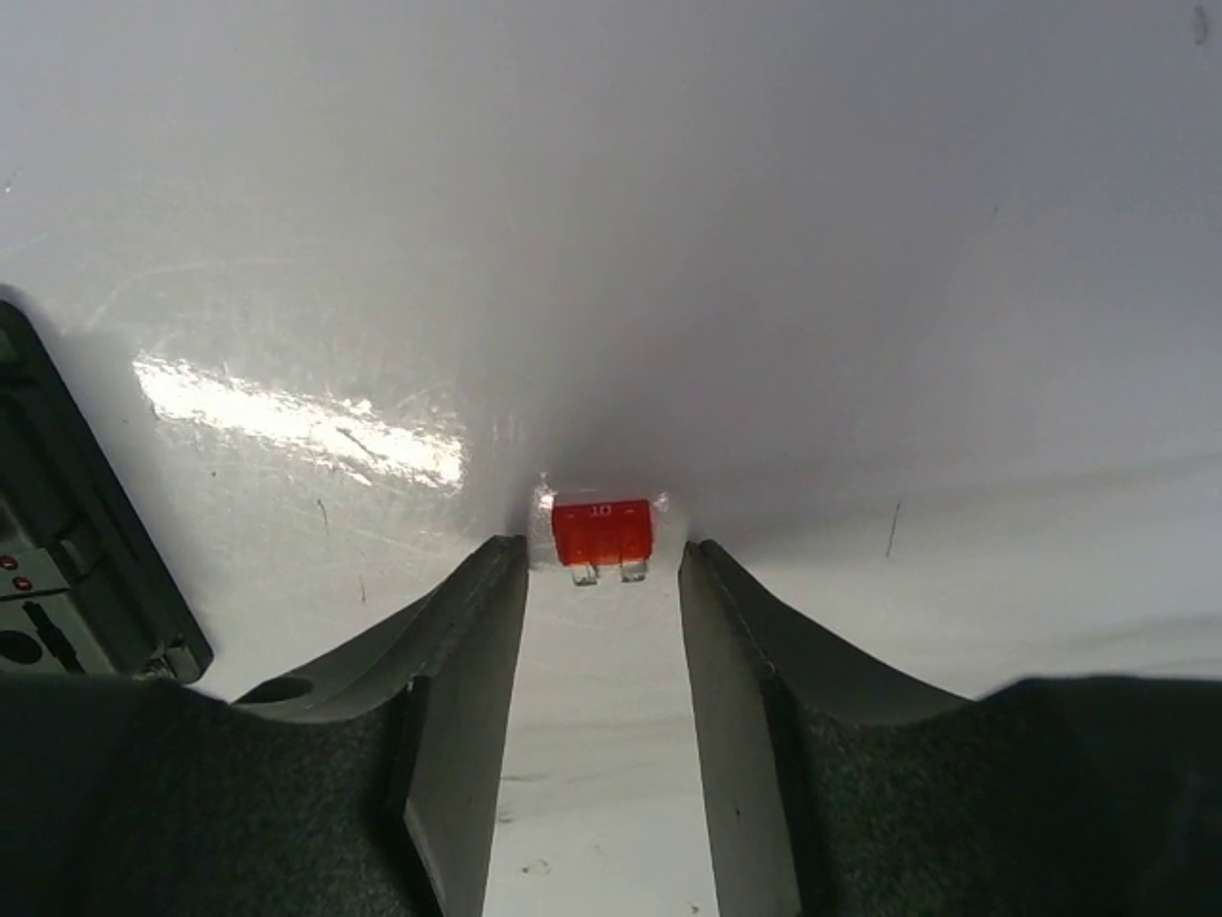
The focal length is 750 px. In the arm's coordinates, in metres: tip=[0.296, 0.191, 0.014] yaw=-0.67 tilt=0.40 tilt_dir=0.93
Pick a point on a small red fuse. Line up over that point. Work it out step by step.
Small red fuse: pixel (596, 533)
Going straight down, the gripper lands at: (588, 554)
Gap right in the picture ≈ 0.002 m
Gap up in the picture ≈ 0.005 m
Picture right, in the arm's axes = (cos(yaw), sin(yaw)) = (cos(-0.67), sin(-0.67)) = (0.784, -0.621)
Picture up, in the arm's axes = (-sin(yaw), cos(yaw)) = (0.621, 0.784)
Move = gap right × picture right + gap up × picture up = 0.002 × (0.784, -0.621) + 0.005 × (0.621, 0.784) = (0.005, 0.003) m
Goal = tip + move = (0.296, 0.191) + (0.005, 0.003) = (0.301, 0.194) m
Distance to move = √(0.005² + 0.003²) = 0.006 m
Already lined up (within 0.02 m)? 0.006 < 0.02, so yes
